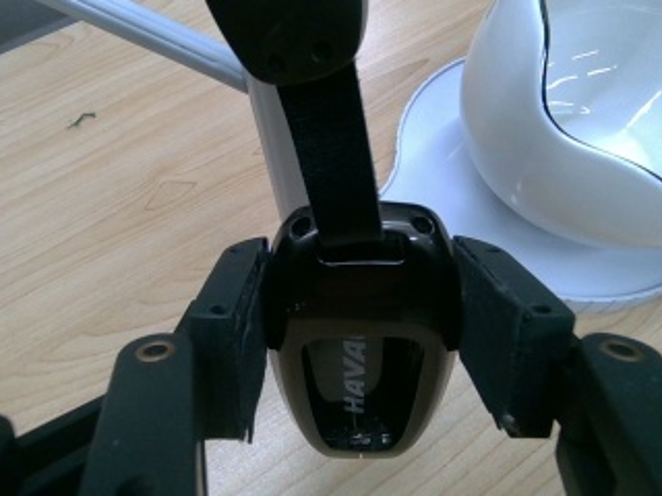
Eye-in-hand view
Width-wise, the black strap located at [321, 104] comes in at 1.2 centimetres.
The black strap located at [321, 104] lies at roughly 7.1 centimetres from the camera.
